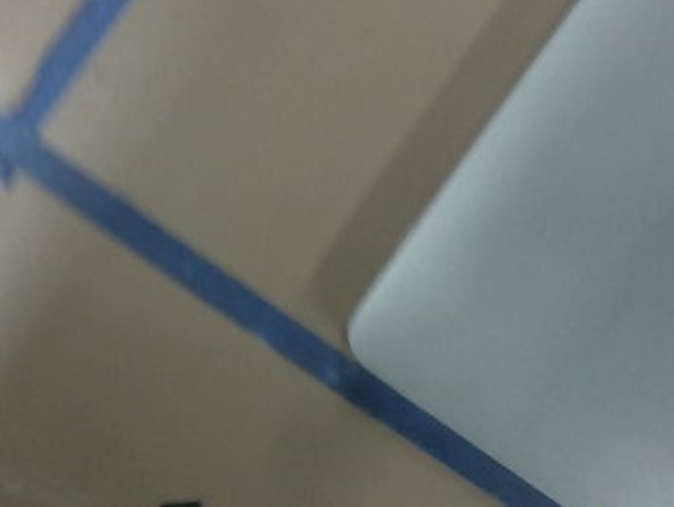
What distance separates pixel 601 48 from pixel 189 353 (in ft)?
0.47

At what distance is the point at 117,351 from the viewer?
244 mm

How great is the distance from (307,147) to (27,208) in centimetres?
7.6

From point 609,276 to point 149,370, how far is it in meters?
0.13

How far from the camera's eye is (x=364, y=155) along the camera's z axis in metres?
0.24

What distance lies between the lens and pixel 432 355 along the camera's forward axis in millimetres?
244

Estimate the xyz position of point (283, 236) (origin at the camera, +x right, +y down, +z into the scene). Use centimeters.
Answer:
(-1.5, -0.5, 24.3)

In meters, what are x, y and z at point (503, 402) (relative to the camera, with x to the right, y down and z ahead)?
(0.047, 0.042, 0.247)

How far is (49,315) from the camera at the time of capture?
24.2 cm

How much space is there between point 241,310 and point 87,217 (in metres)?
0.05

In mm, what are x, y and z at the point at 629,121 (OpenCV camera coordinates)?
(82, -37, 239)

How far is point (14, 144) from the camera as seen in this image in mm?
237

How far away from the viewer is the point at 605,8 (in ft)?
0.77

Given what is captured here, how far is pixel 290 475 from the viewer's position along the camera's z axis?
0.25m

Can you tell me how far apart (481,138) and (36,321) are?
0.13 metres

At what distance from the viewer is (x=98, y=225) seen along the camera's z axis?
0.789 ft

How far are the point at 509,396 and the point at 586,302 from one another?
0.03m

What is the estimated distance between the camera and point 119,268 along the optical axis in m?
0.24
